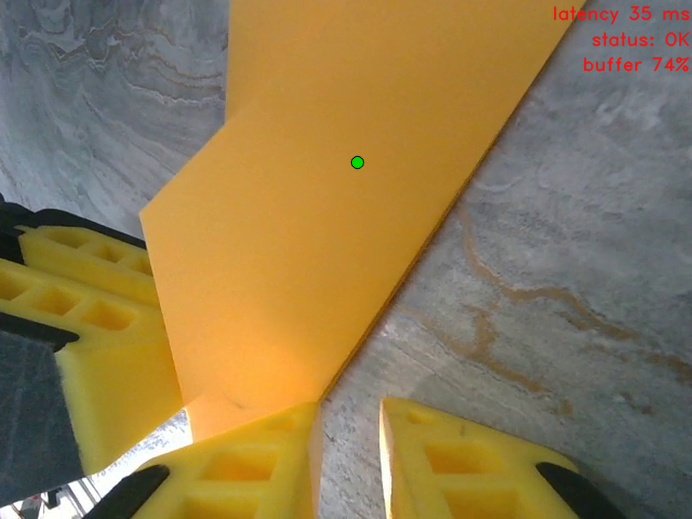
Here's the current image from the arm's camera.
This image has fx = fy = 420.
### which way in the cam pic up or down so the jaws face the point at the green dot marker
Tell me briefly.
Needs to go up.

